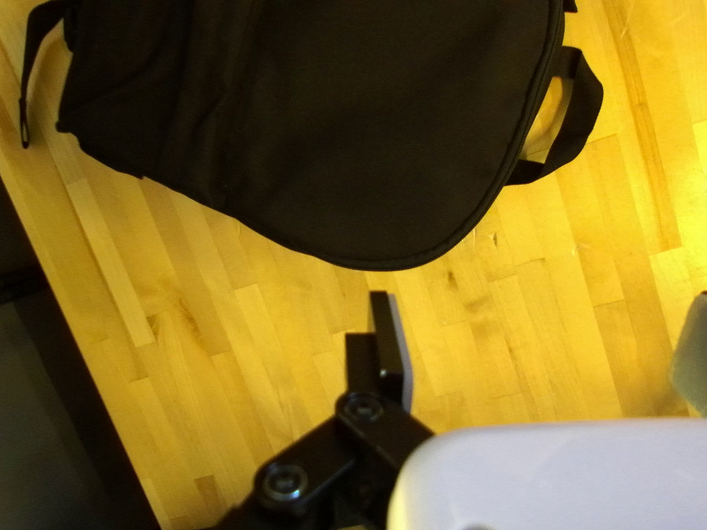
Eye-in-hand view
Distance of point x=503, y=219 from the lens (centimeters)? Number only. 49.0
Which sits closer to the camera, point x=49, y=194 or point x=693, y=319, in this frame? point x=693, y=319
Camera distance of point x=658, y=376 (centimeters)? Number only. 50.0
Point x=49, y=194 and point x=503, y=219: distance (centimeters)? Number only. 48.1
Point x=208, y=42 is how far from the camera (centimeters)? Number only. 37.2
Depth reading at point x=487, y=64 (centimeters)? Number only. 36.6
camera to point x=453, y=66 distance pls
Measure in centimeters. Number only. 36.7
